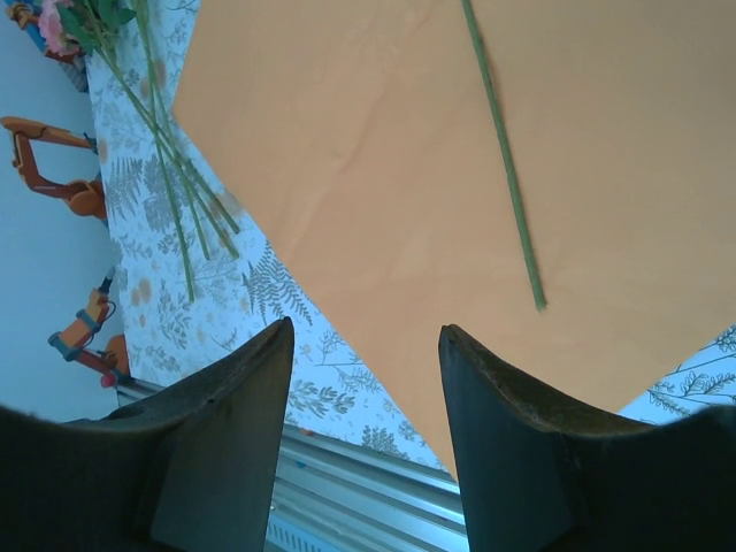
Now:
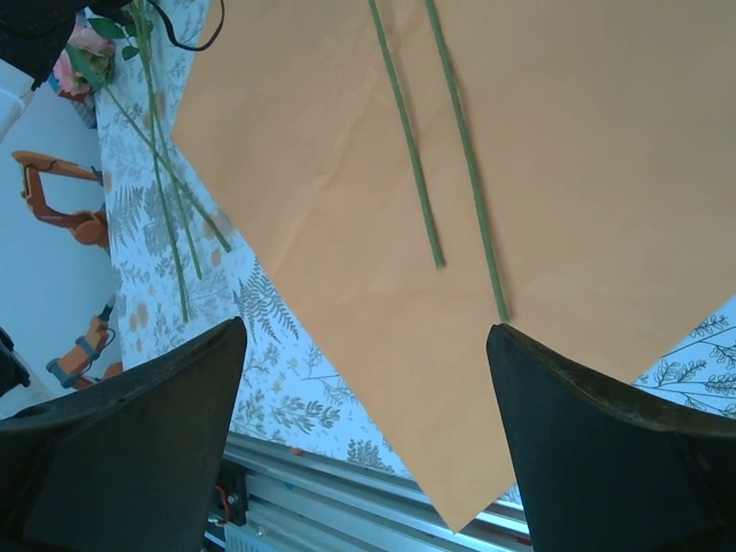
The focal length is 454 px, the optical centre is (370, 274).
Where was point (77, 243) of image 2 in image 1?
[73, 214]
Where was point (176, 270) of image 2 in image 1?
[180, 248]
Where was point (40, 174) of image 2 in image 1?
[31, 141]
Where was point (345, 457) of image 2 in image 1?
[359, 442]
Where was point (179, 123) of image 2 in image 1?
[181, 95]
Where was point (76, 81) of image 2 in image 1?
[64, 41]
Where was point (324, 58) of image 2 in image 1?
[343, 35]
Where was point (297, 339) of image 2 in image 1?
[310, 326]
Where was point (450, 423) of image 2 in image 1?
hidden
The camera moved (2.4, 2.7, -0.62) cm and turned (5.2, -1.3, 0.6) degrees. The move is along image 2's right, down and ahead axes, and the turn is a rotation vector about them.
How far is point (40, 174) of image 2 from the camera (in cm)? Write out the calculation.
In image 1: (31, 141)
Lens distortion: small
Corrected for the turn = (31, 141) rotated by (-5.2, 1.3, -0.6) degrees = (53, 190)
Disparity in y = 190 - 174 = 16 px
Pixels from centre = 190 - 274 = -84 px
Depth = (focal length * move down - pixels from centre * move ahead) / disparity = (454 * 2.7 - (-84) * (-0.62)) / 16 = (1225.8 - 52.08) / 16 = 1173.72 / 16 = 73.4 cm
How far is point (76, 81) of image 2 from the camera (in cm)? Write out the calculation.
In image 1: (64, 41)
Lens distortion: small
Corrected for the turn = (64, 41) rotated by (-5.2, 1.3, -0.6) degrees = (88, 97)
Disparity in y = 97 - 81 = 16 px
Pixels from centre = 97 - 274 = -177 px
Depth = (focal length * move down - pixels from centre * move ahead) / disparity = (454 * 2.7 - (-177) * (-0.62)) / 16 = (1225.8 - 109.74) / 16 = 1116.06 / 16 = 69.8 cm
